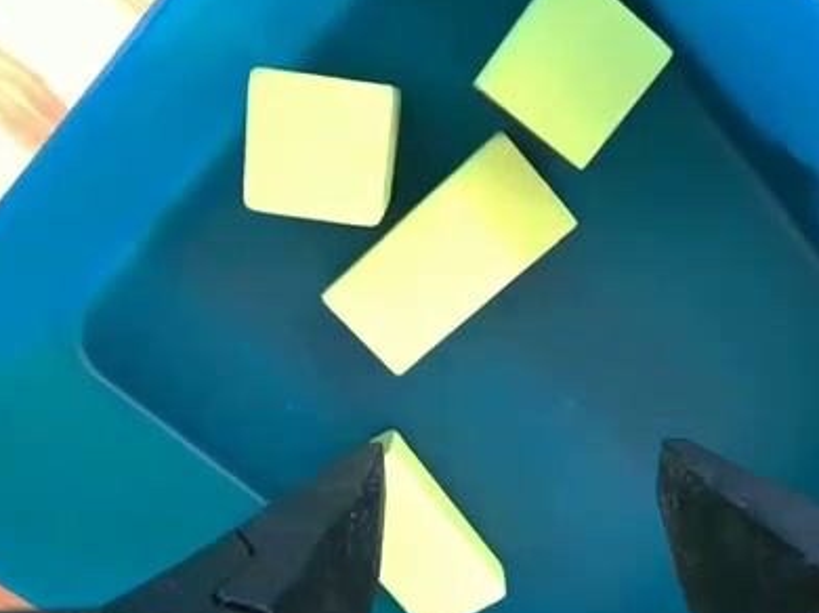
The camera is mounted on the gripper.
Give the end-effector-frame move to the small yellow-green cube at (322, 118), all three parts. I need it in m.
Left 0.040 m, up 0.052 m, forward 0.052 m
Give the end-effector-frame move to the yellow-green block at (490, 217), all three parts. I need it in m.
Left 0.004 m, up 0.029 m, forward 0.071 m
